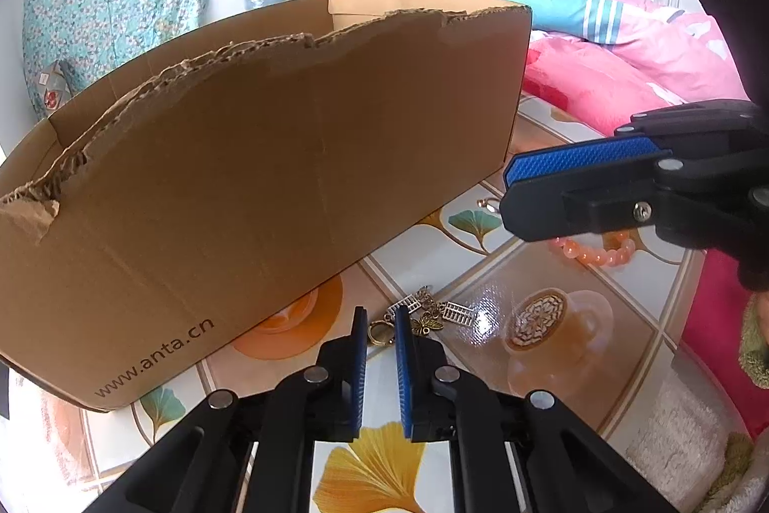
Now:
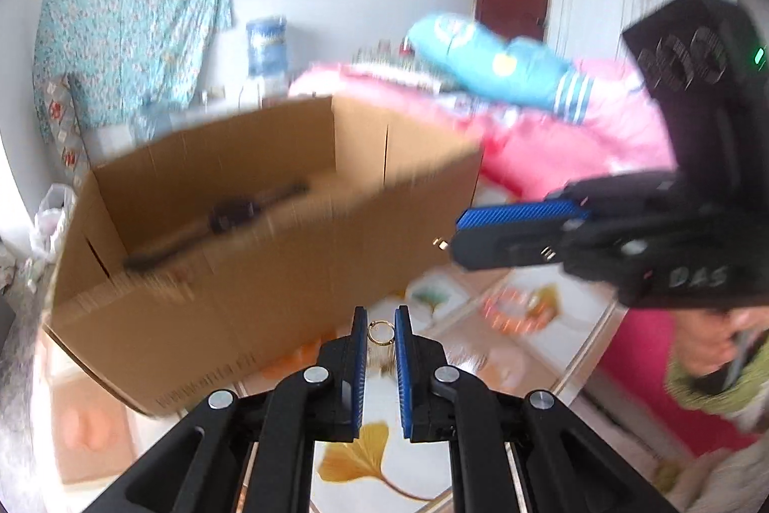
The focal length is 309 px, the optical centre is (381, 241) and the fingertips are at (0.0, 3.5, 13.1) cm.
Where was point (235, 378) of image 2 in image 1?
[195, 354]
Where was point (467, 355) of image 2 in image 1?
[537, 302]
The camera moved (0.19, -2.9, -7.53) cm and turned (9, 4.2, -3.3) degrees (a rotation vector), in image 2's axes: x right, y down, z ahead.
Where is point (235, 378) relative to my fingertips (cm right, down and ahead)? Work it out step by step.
Same point in image 1: (195, 354)
Lens distortion: large, but it has little effect on this depth
Corrected for the turn = (195, 354) rotated by (-9, -4.2, 3.3) degrees = (138, 407)
Shift in x = 138 - 235 = -97 px
Pixels from centre = 138 - 381 = -243 px
Depth = (focal length × move right - pixels from centre × move ahead) / shift = (309 × 0.19 - (-243) × (-7.53)) / (-97) = (58.71 - 1829.79) / (-97) = -1771.08 / (-97) = 18.3 cm
Right of the camera ≈ -10.2 cm
Down from the camera ≈ 9.6 cm
Offset = (right, down, depth) - fingertips = (-10.2, 9.6, 18.3) - (0.0, 3.5, 13.1) = (-10.2, 6.1, 5.2) cm
Would the fingertips close on that exact spot? no
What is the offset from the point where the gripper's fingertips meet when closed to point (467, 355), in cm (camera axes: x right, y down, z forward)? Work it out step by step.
Same point in image 1: (537, 302)
Lens distortion: too large to triangulate
Depth by eye ≈ 20.8 cm
Right of the camera ≈ 6.3 cm
Down from the camera ≈ 8.3 cm
Offset = (right, down, depth) - fingertips = (6.3, 8.3, 20.8) - (0.0, 3.5, 13.1) = (6.3, 4.8, 7.7) cm
Would the fingertips close on that exact spot? no
